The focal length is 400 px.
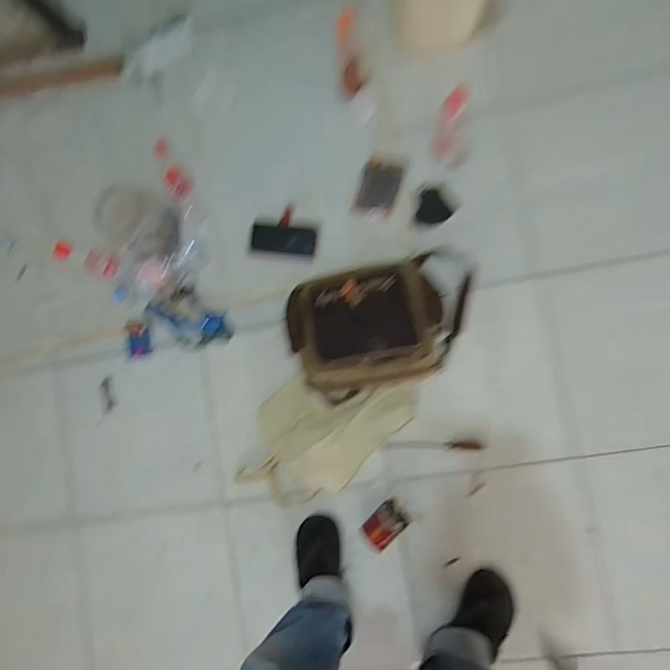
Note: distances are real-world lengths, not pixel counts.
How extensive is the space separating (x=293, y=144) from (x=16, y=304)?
2.806 ft

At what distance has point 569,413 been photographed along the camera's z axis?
2.865ft

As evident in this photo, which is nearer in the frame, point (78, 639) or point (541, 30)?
point (541, 30)

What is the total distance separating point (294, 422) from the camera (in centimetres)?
89.6

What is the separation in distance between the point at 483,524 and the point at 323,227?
0.767 metres

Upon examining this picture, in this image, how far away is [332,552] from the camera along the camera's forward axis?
0.912 m

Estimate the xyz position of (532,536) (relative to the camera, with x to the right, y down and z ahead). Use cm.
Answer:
(42.5, 43.4, 86.9)

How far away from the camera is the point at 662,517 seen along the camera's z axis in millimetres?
1002

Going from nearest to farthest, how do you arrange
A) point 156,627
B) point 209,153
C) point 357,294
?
point 357,294 → point 209,153 → point 156,627

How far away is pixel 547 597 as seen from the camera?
0.845 metres

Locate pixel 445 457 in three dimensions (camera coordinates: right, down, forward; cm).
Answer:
(24.8, 27.7, 90.8)

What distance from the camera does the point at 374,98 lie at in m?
0.942

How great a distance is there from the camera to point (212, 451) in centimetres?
100.5

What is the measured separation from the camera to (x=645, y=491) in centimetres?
102.0

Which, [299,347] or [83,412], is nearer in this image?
[299,347]

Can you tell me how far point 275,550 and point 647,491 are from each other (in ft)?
3.060

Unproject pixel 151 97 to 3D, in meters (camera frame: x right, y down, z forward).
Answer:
(-0.456, -0.588, 1.000)

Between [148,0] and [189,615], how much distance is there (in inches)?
65.45

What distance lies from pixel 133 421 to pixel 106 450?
0.095m

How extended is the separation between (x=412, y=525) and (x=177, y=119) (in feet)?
3.643

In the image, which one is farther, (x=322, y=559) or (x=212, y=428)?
(x=212, y=428)

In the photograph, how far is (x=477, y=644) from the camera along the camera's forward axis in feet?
2.659

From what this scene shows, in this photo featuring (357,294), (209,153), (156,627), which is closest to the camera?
(357,294)
